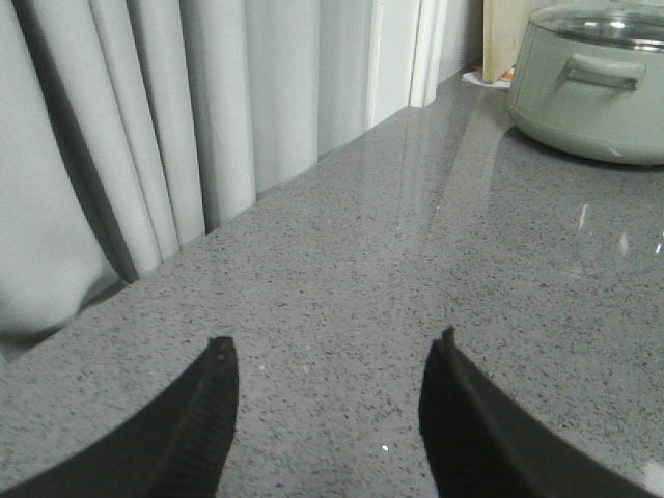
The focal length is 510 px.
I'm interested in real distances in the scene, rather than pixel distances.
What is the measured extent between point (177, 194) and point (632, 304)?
1.222ft

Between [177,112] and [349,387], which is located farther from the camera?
[177,112]

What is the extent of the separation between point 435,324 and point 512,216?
18.7cm

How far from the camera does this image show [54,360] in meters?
0.326

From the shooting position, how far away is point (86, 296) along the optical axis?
1.338ft

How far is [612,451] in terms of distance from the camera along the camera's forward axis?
280 millimetres

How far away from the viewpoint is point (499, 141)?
2.171 ft

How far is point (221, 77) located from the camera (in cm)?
43.8

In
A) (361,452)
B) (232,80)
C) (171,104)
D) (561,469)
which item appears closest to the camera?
(561,469)

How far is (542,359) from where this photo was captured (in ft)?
1.105

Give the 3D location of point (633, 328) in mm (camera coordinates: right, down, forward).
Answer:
(212, 70, 364)

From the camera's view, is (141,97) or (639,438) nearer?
(639,438)

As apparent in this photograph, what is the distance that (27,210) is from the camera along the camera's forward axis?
34.1 centimetres

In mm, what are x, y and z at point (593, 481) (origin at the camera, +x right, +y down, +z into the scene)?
(33, 32, 66)

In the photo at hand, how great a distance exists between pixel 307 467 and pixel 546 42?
51.9 centimetres

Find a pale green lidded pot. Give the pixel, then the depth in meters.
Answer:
(590, 84), 0.547 meters

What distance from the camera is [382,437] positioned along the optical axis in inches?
11.21

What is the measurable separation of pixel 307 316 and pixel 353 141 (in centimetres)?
33.7
